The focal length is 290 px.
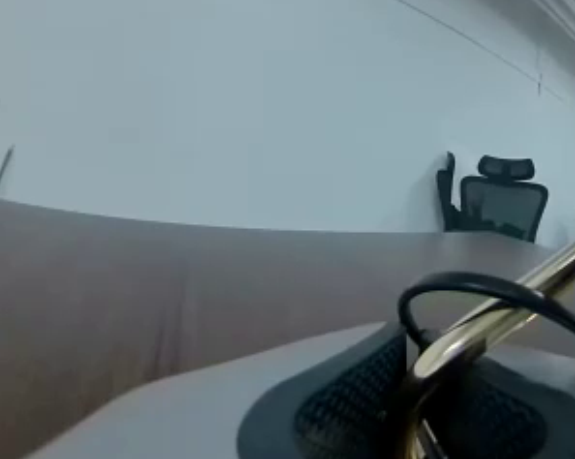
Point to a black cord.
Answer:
(494, 285)

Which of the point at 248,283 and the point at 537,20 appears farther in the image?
the point at 537,20

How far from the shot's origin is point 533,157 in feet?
6.402

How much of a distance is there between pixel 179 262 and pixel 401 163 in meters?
1.639

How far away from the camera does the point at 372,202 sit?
1735 mm

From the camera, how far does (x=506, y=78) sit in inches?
67.20

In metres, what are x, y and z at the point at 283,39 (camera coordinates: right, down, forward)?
(-0.088, -0.985, 1.410)

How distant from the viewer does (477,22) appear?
1543 mm

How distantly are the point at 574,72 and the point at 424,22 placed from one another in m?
2.329

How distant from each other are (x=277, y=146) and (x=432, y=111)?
1.052 m

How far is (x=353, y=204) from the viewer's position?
171.5 centimetres

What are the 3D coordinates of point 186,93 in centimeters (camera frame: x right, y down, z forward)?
(-52.7, -62.9, 141.6)

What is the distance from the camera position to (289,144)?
1.565 metres

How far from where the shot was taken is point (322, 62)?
4.843ft

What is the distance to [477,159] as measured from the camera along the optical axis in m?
1.823

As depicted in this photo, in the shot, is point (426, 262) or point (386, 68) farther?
point (386, 68)

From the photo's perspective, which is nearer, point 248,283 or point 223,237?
point 248,283

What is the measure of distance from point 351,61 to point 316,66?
0.218 metres
